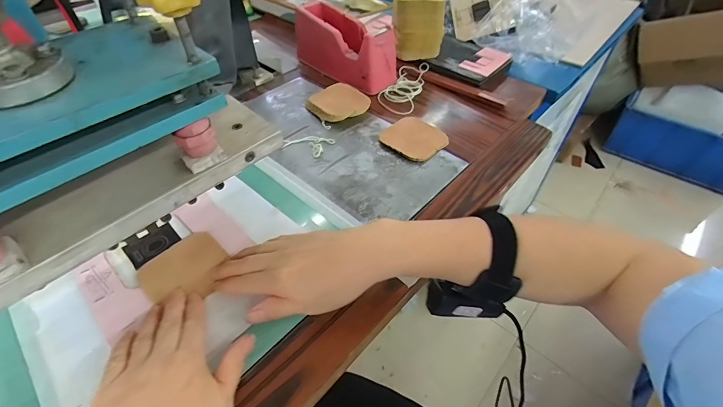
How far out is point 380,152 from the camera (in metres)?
0.49

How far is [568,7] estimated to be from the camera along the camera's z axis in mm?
601

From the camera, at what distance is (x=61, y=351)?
31.4cm

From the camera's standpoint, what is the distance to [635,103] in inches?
64.98

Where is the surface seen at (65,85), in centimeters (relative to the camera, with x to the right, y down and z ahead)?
(-19.9, -7.9, 23.6)

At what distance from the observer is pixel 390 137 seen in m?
0.49

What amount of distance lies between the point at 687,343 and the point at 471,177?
0.896 ft

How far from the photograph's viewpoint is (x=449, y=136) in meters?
0.52

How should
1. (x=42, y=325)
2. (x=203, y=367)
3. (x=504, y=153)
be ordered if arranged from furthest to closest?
(x=504, y=153) → (x=42, y=325) → (x=203, y=367)

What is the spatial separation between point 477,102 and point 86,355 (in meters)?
0.58

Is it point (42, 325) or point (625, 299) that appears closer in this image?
point (625, 299)

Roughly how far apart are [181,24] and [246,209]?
0.718 feet

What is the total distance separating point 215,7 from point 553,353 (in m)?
1.19

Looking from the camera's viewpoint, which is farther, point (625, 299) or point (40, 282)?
point (625, 299)

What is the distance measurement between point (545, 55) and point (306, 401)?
661mm

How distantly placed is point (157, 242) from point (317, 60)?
0.41m

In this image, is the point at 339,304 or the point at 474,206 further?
the point at 474,206

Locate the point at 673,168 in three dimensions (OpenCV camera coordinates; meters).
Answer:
(1.680, -0.187, 1.893)

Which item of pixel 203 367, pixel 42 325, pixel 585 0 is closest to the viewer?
pixel 203 367

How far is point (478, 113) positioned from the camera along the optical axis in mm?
551

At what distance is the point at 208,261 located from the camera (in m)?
0.37

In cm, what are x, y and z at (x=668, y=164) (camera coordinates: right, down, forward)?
(166.3, -21.1, 190.0)

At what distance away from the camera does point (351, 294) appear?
0.29 metres
